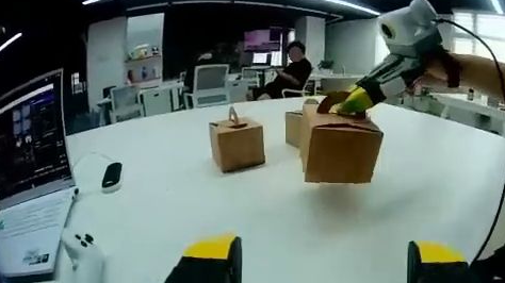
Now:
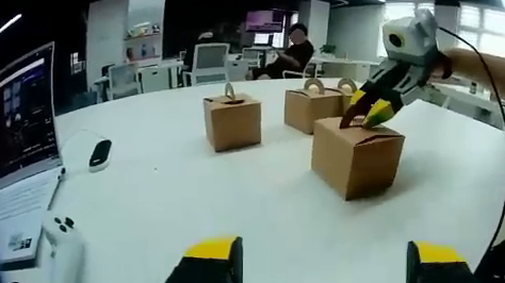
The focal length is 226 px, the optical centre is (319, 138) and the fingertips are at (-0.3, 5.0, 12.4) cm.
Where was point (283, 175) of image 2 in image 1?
[287, 192]
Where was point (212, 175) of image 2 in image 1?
[221, 194]
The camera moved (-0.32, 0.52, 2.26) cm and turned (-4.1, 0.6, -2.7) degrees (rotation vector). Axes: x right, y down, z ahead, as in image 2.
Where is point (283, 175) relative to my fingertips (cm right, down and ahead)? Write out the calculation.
In image 1: (287, 192)
Lens distortion: small
Without the rotation = (287, 192) rotated by (4.1, -0.6, 2.7) degrees = (283, 174)
Shift in y = 174 - 175 = -1 px, too small to triangulate
Depth by eye ~ 33.8 cm
Right of the camera = (x - centre x) * depth / focal length = (283 - 319) * 33.8 / 226 = -5.4 cm
Down from the camera = (y - centre y) * depth / focal length = (175 - 138) * 33.8 / 226 = 5.5 cm
From the fingertips = (right, down, depth) - fingertips = (-5.4, 5.5, 33.8) - (-0.3, 5.0, 12.4) = (-5.1, 0.5, 21.4) cm
Would the fingertips close on that exact spot? no
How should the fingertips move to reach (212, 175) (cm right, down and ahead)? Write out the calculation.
In image 1: (221, 194)
Lens distortion: too large to triangulate
Depth by eye ~ 31.5 cm
Right of the camera ~ -16.3 cm
Down from the camera ~ 5.6 cm
From the fingertips = (right, down, depth) - fingertips = (-16.3, 5.6, 31.5) - (-0.3, 5.0, 12.4) = (-16.0, 0.6, 19.1) cm
Would the fingertips close on that exact spot? no
